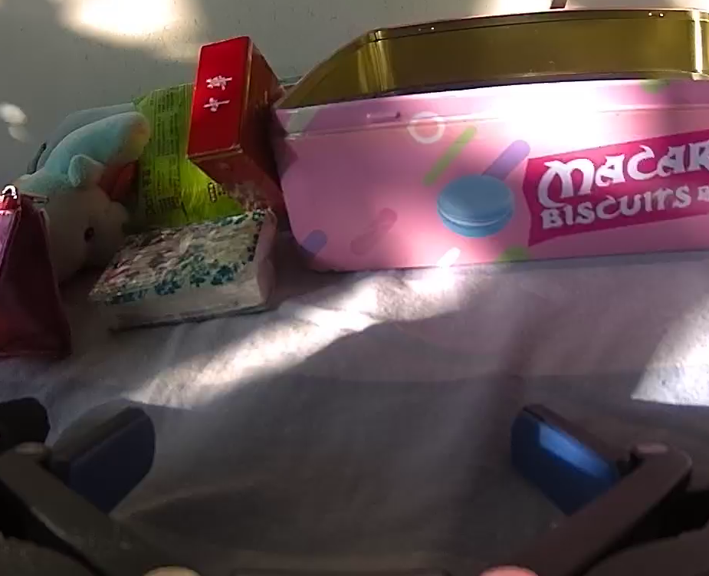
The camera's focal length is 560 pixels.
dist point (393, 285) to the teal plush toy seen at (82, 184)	16.4 cm
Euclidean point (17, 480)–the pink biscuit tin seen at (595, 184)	20.1 cm
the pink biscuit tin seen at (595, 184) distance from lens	19.8 cm
